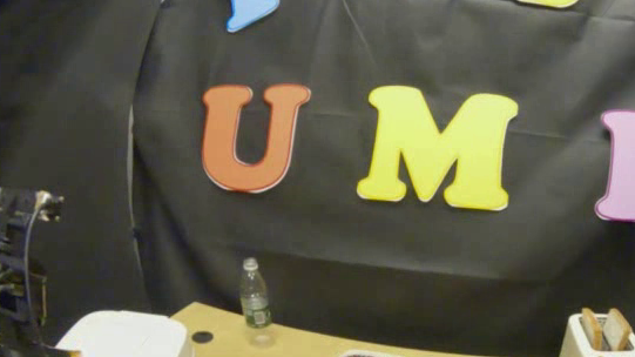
i need the depth for the spot at x=568, y=226
(in m) A rough figure will do. Just the number.
0.73

i need the depth for the spot at x=574, y=132
(in m) A rough figure will do. Just the number.
0.74

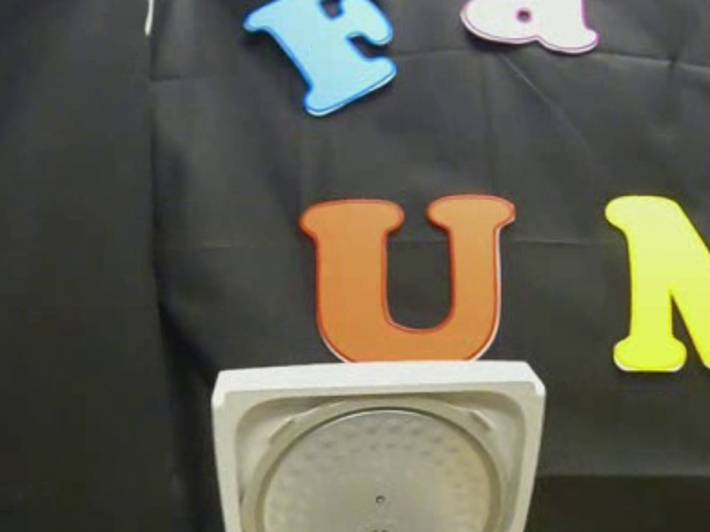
i need the depth for the spot at x=182, y=463
(in m) A rough figure will do. Just the number.
0.85

i need the depth for the spot at x=669, y=177
(in m) A rough figure will do. Just the number.
0.82

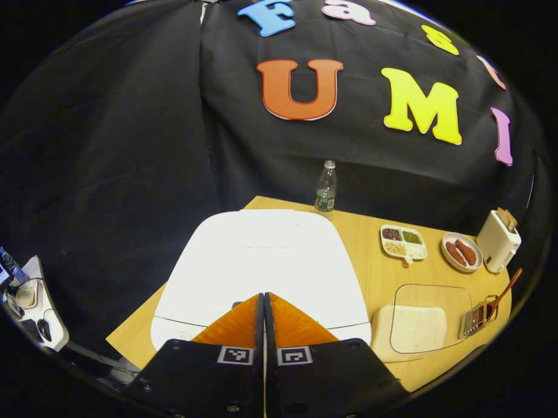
i need the depth for the closed rice cooker @ x=260, y=257
(in m) A rough figure will do. Just the number.
0.24

i need the depth for the spot at x=330, y=241
(in m) A rough figure will do. Just the number.
0.27

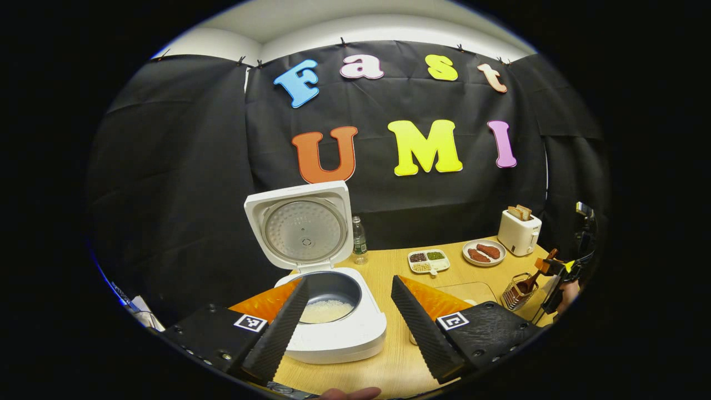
i need the depth for the spot at x=333, y=164
(in m) A rough figure will do. Just the number.
0.80

i need the depth for the spot at x=209, y=169
(in m) A rough figure will do. Just the number.
0.58

